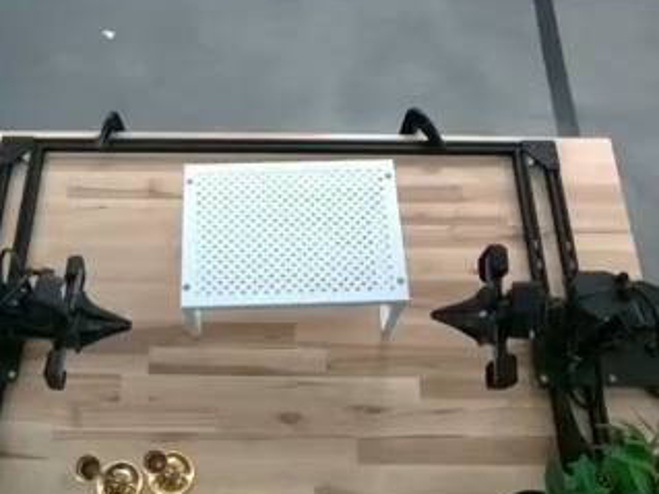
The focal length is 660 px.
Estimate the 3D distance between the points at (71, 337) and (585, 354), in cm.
70.1
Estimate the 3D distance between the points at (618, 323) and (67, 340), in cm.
70.3
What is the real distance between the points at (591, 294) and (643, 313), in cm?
12.4
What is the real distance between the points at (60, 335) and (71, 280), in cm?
9.5
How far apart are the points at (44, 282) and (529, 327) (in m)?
0.601
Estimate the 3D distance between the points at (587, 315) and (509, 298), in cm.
9.9
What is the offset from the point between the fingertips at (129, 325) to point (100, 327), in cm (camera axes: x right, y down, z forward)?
-3.5, 0.1, -2.0
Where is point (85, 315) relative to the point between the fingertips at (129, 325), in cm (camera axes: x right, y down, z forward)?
-5.7, -1.5, -0.8
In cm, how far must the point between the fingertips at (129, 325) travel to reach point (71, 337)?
8.0
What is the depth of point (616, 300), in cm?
77.8
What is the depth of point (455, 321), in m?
0.867
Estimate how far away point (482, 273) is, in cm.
92.8
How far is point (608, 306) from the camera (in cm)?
77.3
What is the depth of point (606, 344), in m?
0.898
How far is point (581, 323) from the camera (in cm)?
81.2
